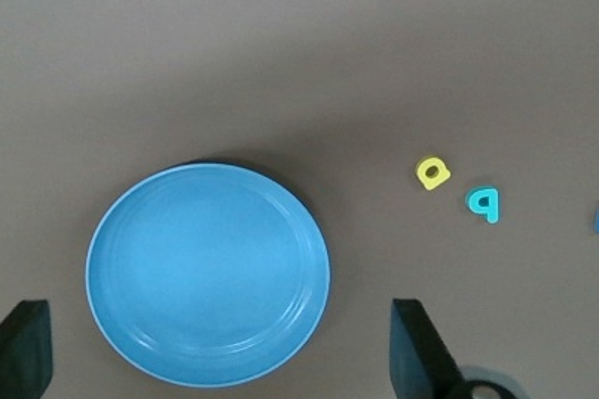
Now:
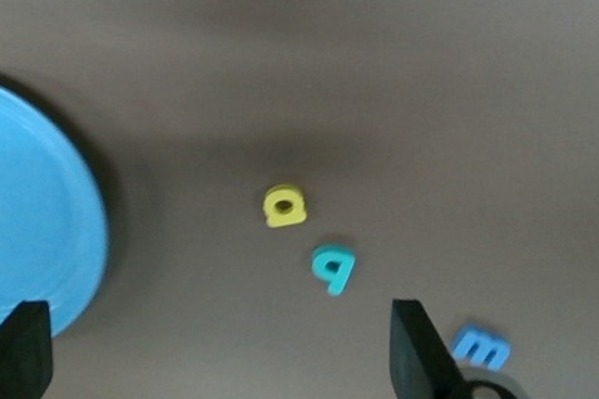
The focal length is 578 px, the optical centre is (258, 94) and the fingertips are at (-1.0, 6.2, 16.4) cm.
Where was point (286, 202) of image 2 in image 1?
[432, 168]
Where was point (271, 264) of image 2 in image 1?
[440, 216]
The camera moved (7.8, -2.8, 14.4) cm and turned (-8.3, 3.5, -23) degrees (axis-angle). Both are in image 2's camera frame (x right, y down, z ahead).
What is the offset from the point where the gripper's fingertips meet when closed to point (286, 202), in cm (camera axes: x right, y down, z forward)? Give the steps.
Match in image 1: (432, 168)
Lens distortion: small
With the camera's turn undone = (432, 168) rotated by (8.3, -3.5, 23) degrees = (368, 139)
Disparity in x = 368 - 286 = 82 px
Pixels from centre = 368 - 258 = 110 px
Depth = (focal length × move right - pixels from centre × move ahead) / disparity = (578 × 7.8 - 110 × 14.4) / 82 = (4508.4 - 1584) / 82 = 2924.4 / 82 = 35.7 cm
Right of the camera = (x - centre x) × depth / focal length = (286 - 258) × 35.7 / 578 = 1.7 cm
Down from the camera = (y - centre y) × depth / focal length = (202 - 94) × 35.7 / 578 = 6.7 cm
Offset = (right, down, depth) - fingertips = (1.7, 6.7, 35.7) - (-1.0, 6.2, 16.4) = (2.7, 0.5, 19.3) cm
Between the fingers? no
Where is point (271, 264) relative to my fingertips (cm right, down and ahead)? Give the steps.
Match in image 1: (440, 216)
Lens distortion: small
With the camera's turn undone = (440, 216) rotated by (8.3, -3.5, 23) degrees = (355, 183)
Disparity in x = 355 - 271 = 84 px
Pixels from centre = 355 - 258 = 97 px
Depth = (focal length × move right - pixels from centre × move ahead) / disparity = (578 × 7.8 - 97 × 14.4) / 84 = (4508.4 - 1396.8) / 84 = 3111.6 / 84 = 37.0 cm
Right of the camera = (x - centre x) × depth / focal length = (271 - 258) × 37.0 / 578 = 0.8 cm
Down from the camera = (y - centre y) × depth / focal length = (264 - 94) × 37.0 / 578 = 10.9 cm
Offset = (right, down, depth) - fingertips = (0.8, 10.9, 37.0) - (-1.0, 6.2, 16.4) = (1.8, 4.7, 20.6) cm
Between the fingers? no
